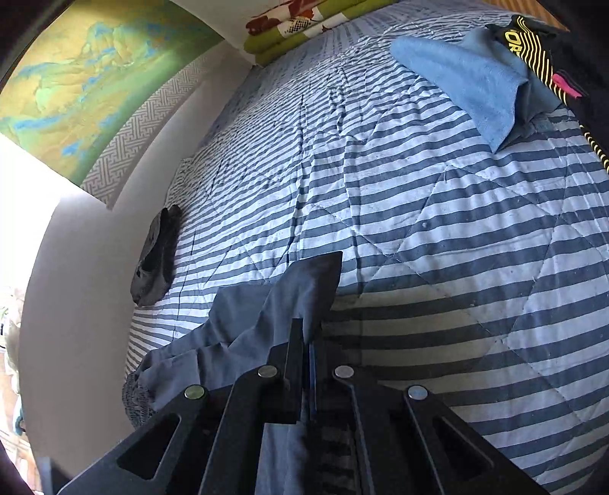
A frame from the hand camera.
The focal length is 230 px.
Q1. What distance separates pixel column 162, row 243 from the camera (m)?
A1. Close to 0.432m.

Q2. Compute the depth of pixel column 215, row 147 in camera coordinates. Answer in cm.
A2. About 60.7cm from the camera.

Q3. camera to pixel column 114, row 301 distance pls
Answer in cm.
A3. 55.5cm.

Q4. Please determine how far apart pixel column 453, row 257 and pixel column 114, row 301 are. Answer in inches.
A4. Around 32.2in, point to point.

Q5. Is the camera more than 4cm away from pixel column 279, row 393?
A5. yes

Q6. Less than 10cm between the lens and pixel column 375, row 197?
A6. no

